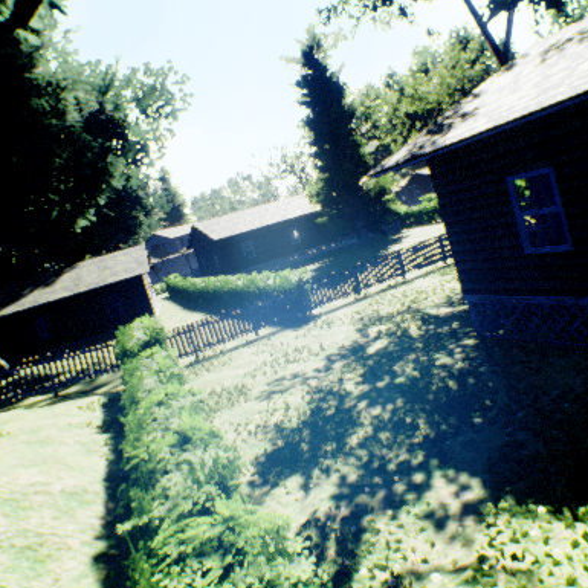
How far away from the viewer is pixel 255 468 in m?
8.65

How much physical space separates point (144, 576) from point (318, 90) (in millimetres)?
45869

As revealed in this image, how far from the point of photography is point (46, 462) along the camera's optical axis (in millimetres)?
9366

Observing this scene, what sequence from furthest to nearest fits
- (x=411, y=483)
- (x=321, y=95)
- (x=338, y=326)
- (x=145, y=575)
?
(x=321, y=95) > (x=338, y=326) > (x=411, y=483) > (x=145, y=575)

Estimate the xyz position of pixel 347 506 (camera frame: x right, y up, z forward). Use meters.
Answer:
(0.72, -2.87, 6.81)

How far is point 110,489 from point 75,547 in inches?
82.9

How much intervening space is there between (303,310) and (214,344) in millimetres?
3963

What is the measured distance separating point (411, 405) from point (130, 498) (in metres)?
5.64

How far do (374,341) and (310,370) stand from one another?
2.20 m

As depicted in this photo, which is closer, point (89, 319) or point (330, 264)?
point (89, 319)

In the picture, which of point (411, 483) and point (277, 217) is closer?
point (411, 483)

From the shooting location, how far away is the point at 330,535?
632cm

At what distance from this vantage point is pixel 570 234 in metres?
8.95

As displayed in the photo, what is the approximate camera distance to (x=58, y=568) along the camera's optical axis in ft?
22.2

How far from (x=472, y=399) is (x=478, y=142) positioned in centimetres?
515

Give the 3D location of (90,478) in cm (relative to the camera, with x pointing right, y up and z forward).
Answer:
(-385, -349, 934)

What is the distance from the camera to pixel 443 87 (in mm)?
67679

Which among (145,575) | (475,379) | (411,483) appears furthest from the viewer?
(475,379)

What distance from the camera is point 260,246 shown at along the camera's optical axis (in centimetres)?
4647

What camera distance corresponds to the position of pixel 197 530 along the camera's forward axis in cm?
398

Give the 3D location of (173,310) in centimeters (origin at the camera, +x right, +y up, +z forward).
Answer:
(-966, -131, 3887)

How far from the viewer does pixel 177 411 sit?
696 cm

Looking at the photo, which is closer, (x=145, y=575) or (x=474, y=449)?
(x=145, y=575)
